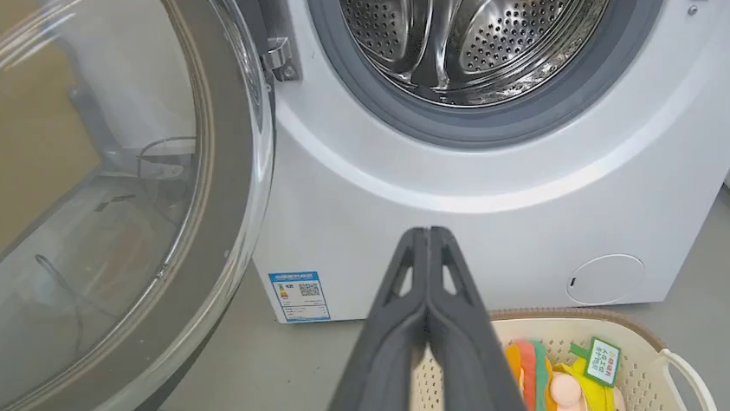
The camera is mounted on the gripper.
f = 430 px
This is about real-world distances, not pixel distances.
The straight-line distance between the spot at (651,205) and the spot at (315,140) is 42.2cm.
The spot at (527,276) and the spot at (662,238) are 19.1cm apart.
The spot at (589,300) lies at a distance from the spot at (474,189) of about 28.1cm.
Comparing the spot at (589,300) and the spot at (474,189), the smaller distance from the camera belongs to the spot at (474,189).
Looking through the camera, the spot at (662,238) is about 51.8cm away.
